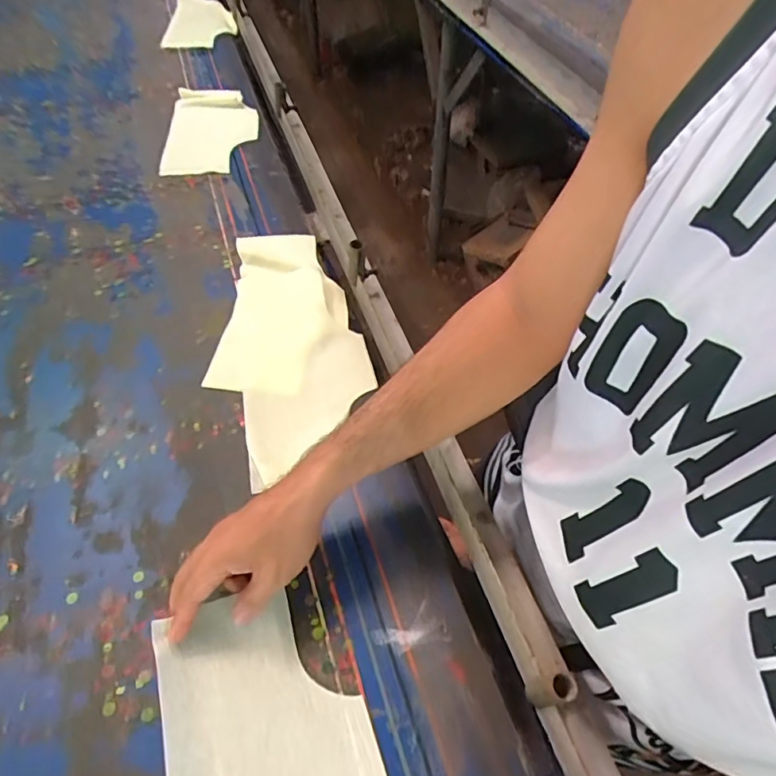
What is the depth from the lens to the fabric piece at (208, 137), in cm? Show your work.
Edge pixels: (168, 132), (258, 132)
True size across the line of sight ≈ 18.5 cm
Size in pixels = 258 - 168 = 90 px
Focal length ≈ 530 px
Depth = focal length × true size / size in pixels = 530 × 18.5 / 90 = 108.9 cm
